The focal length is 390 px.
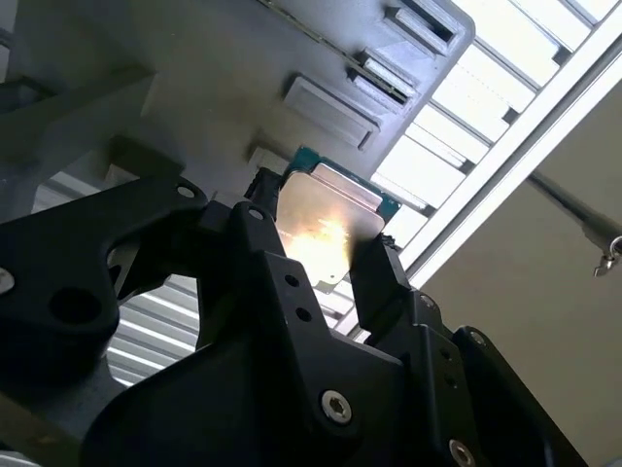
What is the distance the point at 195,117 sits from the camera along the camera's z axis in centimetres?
23.3

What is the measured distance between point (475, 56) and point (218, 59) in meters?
0.149

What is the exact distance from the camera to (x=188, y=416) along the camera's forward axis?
58 mm

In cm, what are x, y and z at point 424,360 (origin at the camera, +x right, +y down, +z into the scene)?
(2.6, 2.9, 8.6)

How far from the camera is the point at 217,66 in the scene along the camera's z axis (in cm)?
21.8

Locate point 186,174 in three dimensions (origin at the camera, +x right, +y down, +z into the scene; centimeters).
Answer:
(-8.2, -3.8, 25.2)

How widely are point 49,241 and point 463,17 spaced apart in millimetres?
212

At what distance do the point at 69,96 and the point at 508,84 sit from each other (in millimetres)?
234

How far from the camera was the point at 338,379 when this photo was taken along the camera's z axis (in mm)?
68

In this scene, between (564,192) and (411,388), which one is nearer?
(411,388)

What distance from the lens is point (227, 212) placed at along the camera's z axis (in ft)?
0.365

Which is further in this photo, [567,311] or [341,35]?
[567,311]

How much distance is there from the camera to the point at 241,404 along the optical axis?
64 millimetres

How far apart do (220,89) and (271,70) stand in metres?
0.032

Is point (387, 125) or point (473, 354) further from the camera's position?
point (387, 125)

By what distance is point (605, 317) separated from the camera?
147.3 cm

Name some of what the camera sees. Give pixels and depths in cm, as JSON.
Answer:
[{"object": "cpu", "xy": [326, 219], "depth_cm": 14.2}]

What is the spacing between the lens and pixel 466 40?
7.97 inches
